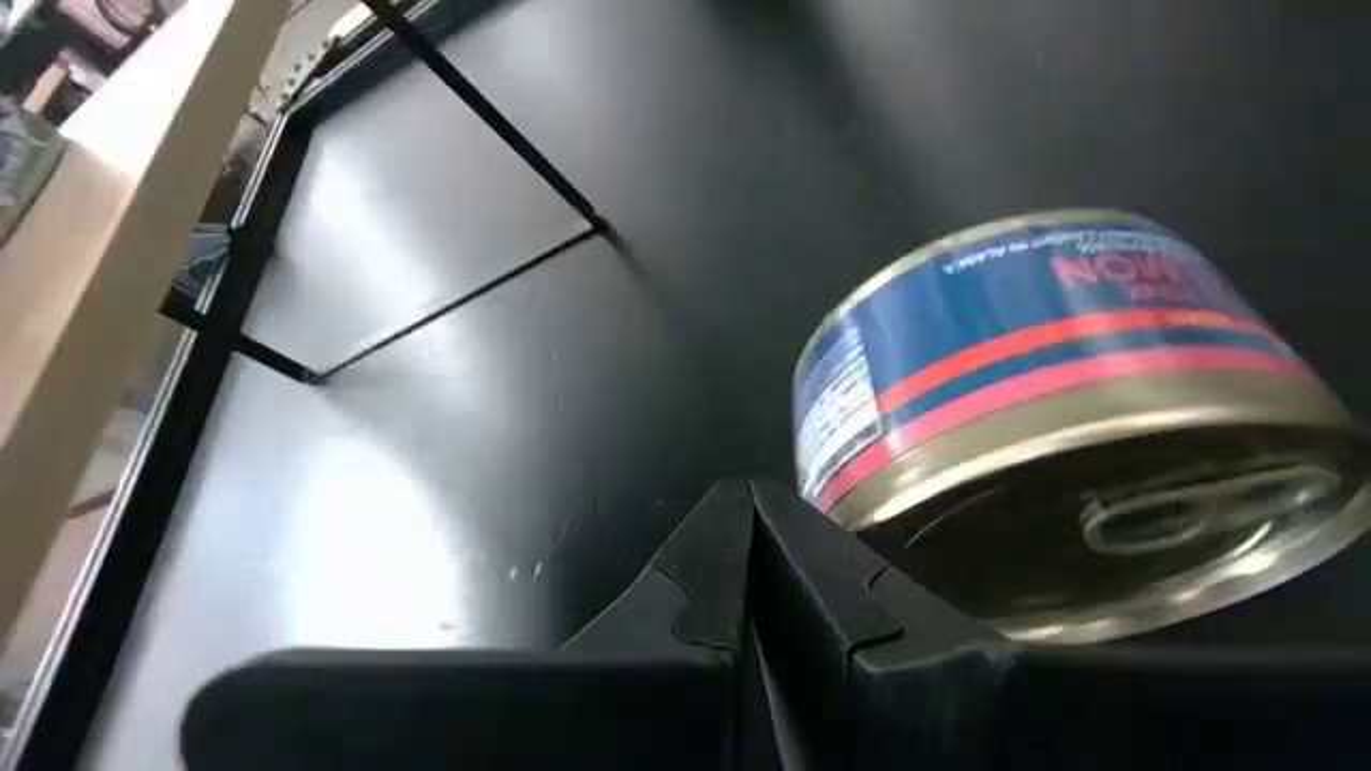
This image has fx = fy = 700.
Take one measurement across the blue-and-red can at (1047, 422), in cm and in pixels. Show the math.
Physical size ≈ 7.9 cm
Endpoints: (896, 262), (1220, 605)
Apparent size = √((1220 − 896)² + (605 − 262)²) = 472 px
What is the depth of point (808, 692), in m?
0.073
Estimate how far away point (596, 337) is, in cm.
26.8
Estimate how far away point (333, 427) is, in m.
0.345
